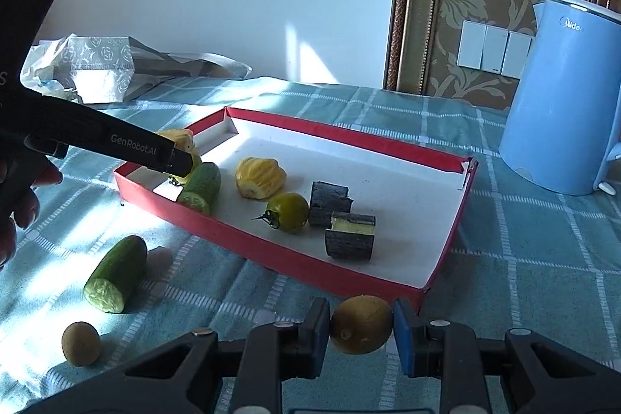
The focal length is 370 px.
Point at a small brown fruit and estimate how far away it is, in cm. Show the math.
Position in the image: (363, 324)
Endpoints: (362, 295), (362, 354)
Span in pixels = 354 − 295 = 59 px
Physical span ≈ 2.2 cm
Distance from the camera = focal length × physical span ÷ span in pixels = 370 × 2.2 ÷ 59 = 13.8 cm
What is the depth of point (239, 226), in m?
0.307
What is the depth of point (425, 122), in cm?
53.4
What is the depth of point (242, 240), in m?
0.263
